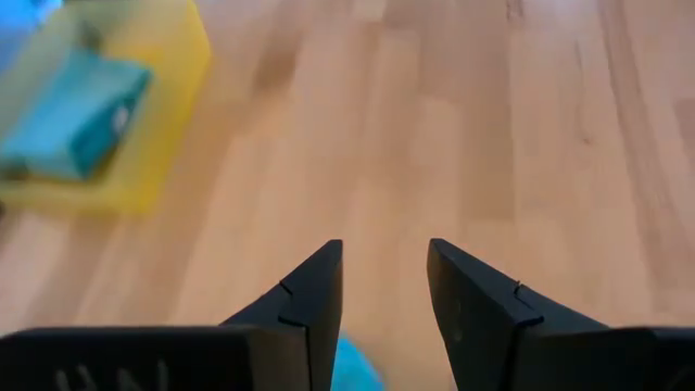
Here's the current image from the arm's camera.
> If the gripper were to line up with the light teal microfiber towel @ (66, 134), would it shift left or right?
left
> Would a 55 centimeters advance of the TCP along its approach vector fall short of the light teal microfiber towel @ (66, 134)? (yes/no)
no
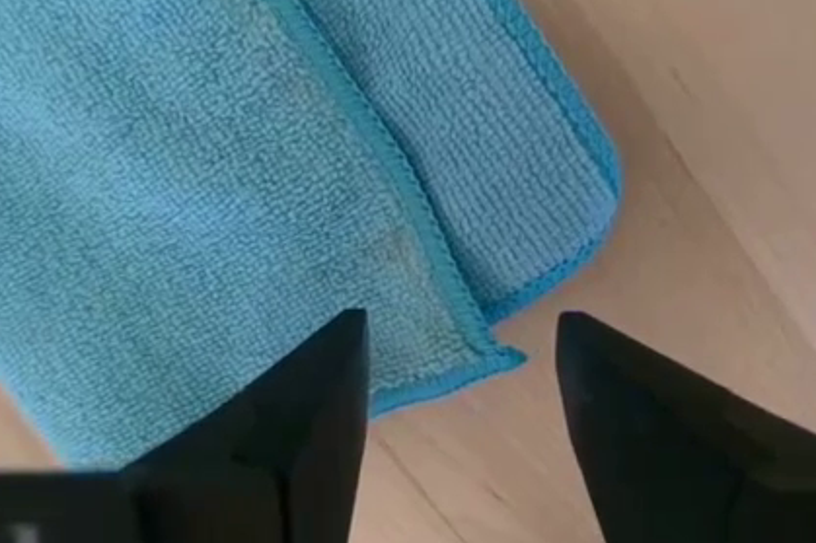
> If the gripper were to line up with the towel @ (127, 164), would it shift left or right?
left
> Would a 10 centimeters advance of the TCP along its approach vector fall short of the towel @ (127, 164)? (yes/no)
no
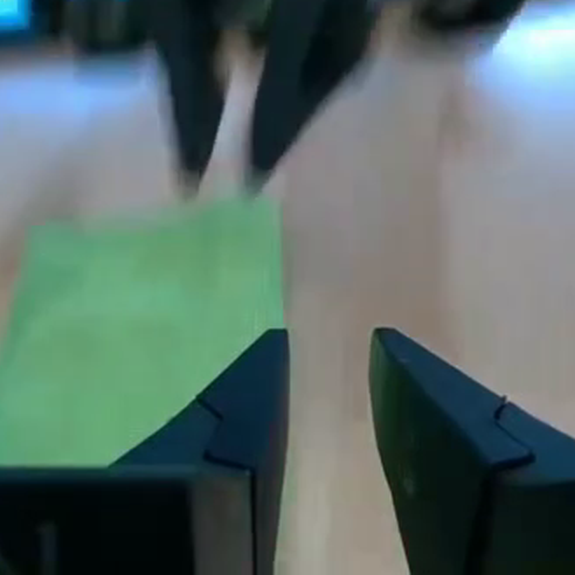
> If the gripper were to line up with the green cloth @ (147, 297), would it shift left or right?
left
> Would a 46 centimeters advance of the TCP along its approach vector fall short of the green cloth? (yes/no)
no
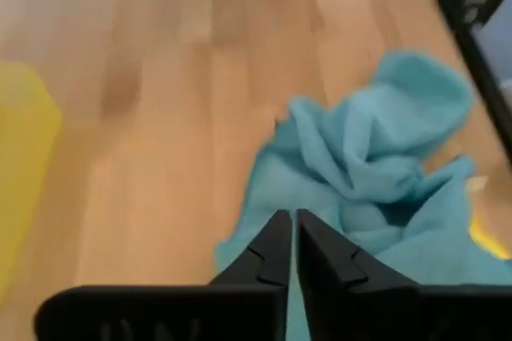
> If the gripper were to line up with the light teal microfiber towel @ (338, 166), would it shift left or right?
right
> Would a 7 centimeters advance of the TCP along its approach vector fall short of the light teal microfiber towel? (yes/no)
yes
